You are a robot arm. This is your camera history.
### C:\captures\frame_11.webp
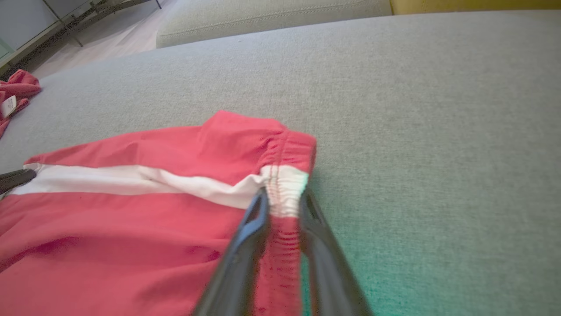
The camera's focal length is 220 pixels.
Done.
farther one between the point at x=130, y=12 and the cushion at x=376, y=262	the point at x=130, y=12
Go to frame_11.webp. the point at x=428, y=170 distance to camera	134 mm
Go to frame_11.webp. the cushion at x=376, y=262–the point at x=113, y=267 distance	154 mm
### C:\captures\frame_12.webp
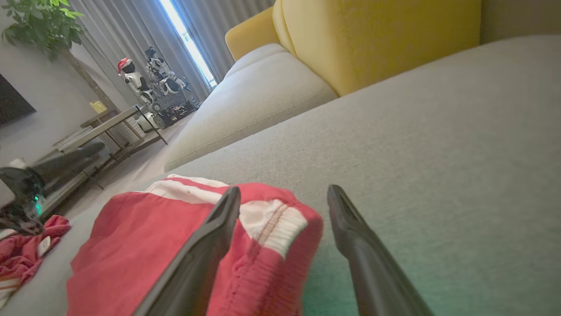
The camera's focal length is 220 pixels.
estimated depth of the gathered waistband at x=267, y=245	100 mm
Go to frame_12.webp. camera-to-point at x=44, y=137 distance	2173 mm
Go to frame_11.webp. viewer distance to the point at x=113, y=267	128 mm
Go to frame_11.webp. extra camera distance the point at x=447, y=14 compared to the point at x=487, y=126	112 mm
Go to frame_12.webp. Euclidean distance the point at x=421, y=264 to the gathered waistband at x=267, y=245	90 mm
